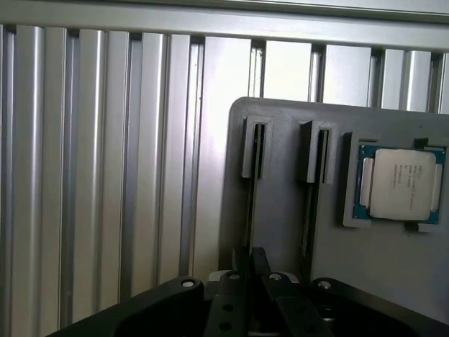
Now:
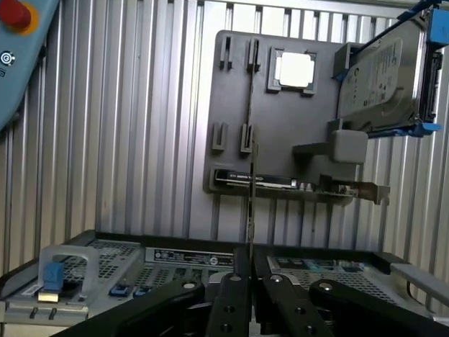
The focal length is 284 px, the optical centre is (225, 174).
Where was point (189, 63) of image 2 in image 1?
[176, 163]
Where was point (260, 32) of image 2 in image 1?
[322, 96]
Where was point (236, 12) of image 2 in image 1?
[271, 56]
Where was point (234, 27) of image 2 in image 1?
[267, 87]
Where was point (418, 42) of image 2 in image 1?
out of view
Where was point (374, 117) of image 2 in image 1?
out of view
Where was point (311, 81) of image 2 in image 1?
[435, 206]
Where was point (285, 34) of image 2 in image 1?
[371, 100]
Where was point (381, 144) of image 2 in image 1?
out of view
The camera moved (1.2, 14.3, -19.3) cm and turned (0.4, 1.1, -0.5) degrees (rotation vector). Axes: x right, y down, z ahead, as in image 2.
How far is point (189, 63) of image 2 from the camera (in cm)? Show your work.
Match in image 1: (176, 163)
Lens distortion: small
Corrected for the turn = (176, 163) rotated by (-0.4, -1.1, 0.5) degrees = (170, 164)
Shift in y = 164 - 63 = 101 px
Pixels from centre = 164 - 174 = -10 px
Depth = (focal length * move down - pixels from centre * move ahead) / shift = (284 * 14.3 - (-10) * (-19.3)) / 101 = (4061.2 - 193) / 101 = 3868.2 / 101 = 38.3 cm
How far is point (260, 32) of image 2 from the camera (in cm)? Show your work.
Match in image 1: (322, 96)
Lens distortion: small
Corrected for the turn = (322, 96) rotated by (-0.4, -1.1, 0.5) degrees = (316, 99)
Shift in y = 99 - 32 = 67 px
Pixels from centre = 99 - 174 = -75 px
Depth = (focal length * move down - pixels from centre * move ahead) / shift = (284 * 14.3 - (-75) * (-19.3)) / 67 = (4061.2 - 1447.5) / 67 = 2613.7 / 67 = 39.0 cm
